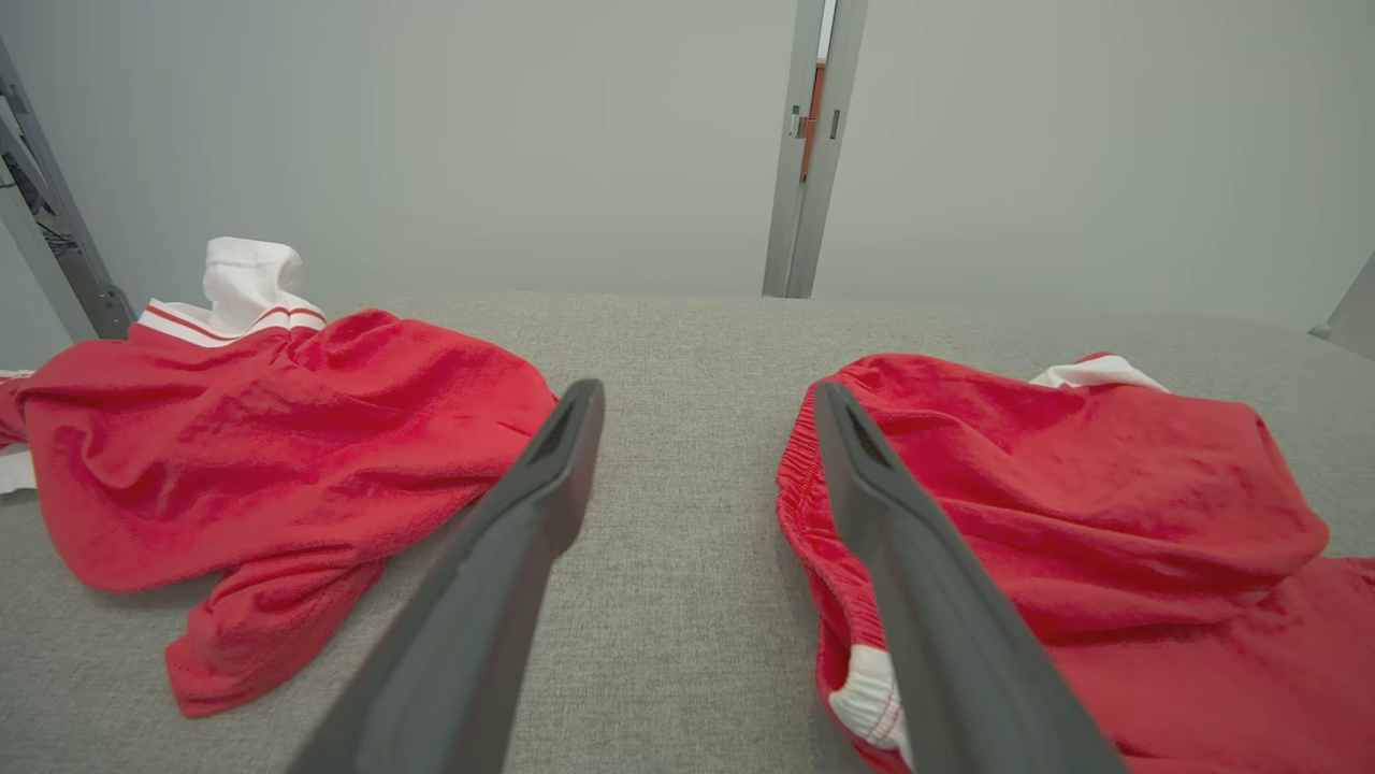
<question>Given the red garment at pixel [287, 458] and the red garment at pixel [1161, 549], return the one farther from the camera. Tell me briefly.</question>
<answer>the red garment at pixel [287, 458]</answer>
